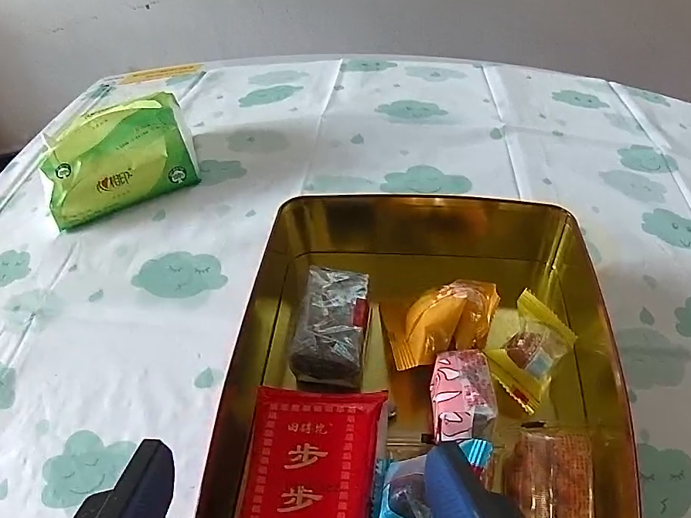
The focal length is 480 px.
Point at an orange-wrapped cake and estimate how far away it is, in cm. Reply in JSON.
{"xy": [445, 315], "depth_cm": 22.5}
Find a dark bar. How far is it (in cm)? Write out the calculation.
Pixel: (333, 327)
Edge pixels: (294, 326), (367, 332)
Size in pixels = √((367 − 294)² + (332 − 326)²) = 73 px
Actual size ≈ 3.7 cm
Depth = focal length × actual size ÷ size in pixels = 480 × 3.7 ÷ 73 = 24.3 cm
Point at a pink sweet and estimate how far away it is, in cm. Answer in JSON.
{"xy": [464, 397], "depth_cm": 19.0}
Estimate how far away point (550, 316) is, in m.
0.239
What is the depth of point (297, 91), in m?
0.475
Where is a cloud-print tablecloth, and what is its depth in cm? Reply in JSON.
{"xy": [8, 373], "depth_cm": 29.4}
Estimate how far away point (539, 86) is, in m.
0.435
